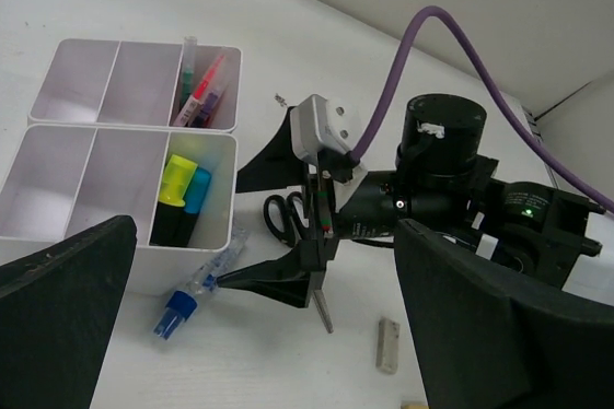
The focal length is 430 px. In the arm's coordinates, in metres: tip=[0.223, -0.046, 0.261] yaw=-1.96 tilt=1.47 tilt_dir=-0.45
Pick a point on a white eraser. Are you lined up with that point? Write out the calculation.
White eraser: pixel (383, 341)
Going straight down, the gripper lands at: (117, 348)
Error right in the picture ≈ 0.269 m
Error up in the picture ≈ 0.030 m
Picture right, in the arm's axes = (cos(yaw), sin(yaw)) = (cos(-1.96), sin(-1.96)) = (-0.379, -0.925)
Picture up, in the arm's axes = (-sin(yaw), cos(yaw)) = (0.925, -0.379)
Move = error right × picture right + error up × picture up = 0.269 × (-0.379, -0.925) + 0.030 × (0.925, -0.379) = (-0.074, -0.260) m
Target = tip + move = (0.223, -0.046) + (-0.074, -0.260) = (0.149, -0.306) m
Length of the move = √((-0.074)² + (-0.260)²) = 0.270 m
Lined up (within 0.02 m)? 0.270 ≥ 0.02, so no
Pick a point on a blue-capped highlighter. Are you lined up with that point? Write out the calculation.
Blue-capped highlighter: pixel (199, 189)
Going straight down, the gripper lands at: (117, 348)
Error right in the picture ≈ 0.026 m
Error up in the picture ≈ 0.109 m
Picture right, in the arm's axes = (cos(yaw), sin(yaw)) = (cos(-1.96), sin(-1.96)) = (-0.379, -0.925)
Picture up, in the arm's axes = (-sin(yaw), cos(yaw)) = (0.925, -0.379)
Move = error right × picture right + error up × picture up = 0.026 × (-0.379, -0.925) + 0.109 × (0.925, -0.379) = (0.091, -0.065) m
Target = tip + move = (0.223, -0.046) + (0.091, -0.065) = (0.314, -0.111) m
Length of the move = √(0.091² + (-0.065)²) = 0.112 m
Lined up (within 0.02 m)? 0.112 ≥ 0.02, so no
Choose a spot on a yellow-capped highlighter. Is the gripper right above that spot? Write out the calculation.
Yellow-capped highlighter: pixel (177, 177)
Going straight down, the gripper lands at: (117, 348)
Error right in the picture ≈ 0.005 m
Error up in the picture ≈ 0.108 m
Picture right, in the arm's axes = (cos(yaw), sin(yaw)) = (cos(-1.96), sin(-1.96)) = (-0.379, -0.925)
Picture up, in the arm's axes = (-sin(yaw), cos(yaw)) = (0.925, -0.379)
Move = error right × picture right + error up × picture up = 0.005 × (-0.379, -0.925) + 0.108 × (0.925, -0.379) = (0.098, -0.046) m
Target = tip + move = (0.223, -0.046) + (0.098, -0.046) = (0.321, -0.092) m
Length of the move = √(0.098² + (-0.046)²) = 0.108 m
Lined up (within 0.02 m)? 0.108 ≥ 0.02, so no
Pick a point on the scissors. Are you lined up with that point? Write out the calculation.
Scissors: pixel (290, 213)
Going straight down, the gripper lands at: (117, 348)
Error right in the picture ≈ 0.156 m
Error up in the picture ≈ 0.156 m
Picture right, in the arm's axes = (cos(yaw), sin(yaw)) = (cos(-1.96), sin(-1.96)) = (-0.379, -0.925)
Picture up, in the arm's axes = (-sin(yaw), cos(yaw)) = (0.925, -0.379)
Move = error right × picture right + error up × picture up = 0.156 × (-0.379, -0.925) + 0.156 × (0.925, -0.379) = (0.085, -0.203) m
Target = tip + move = (0.223, -0.046) + (0.085, -0.203) = (0.308, -0.249) m
Length of the move = √(0.085² + (-0.203)²) = 0.220 m
Lined up (within 0.02 m)? 0.220 ≥ 0.02, so no
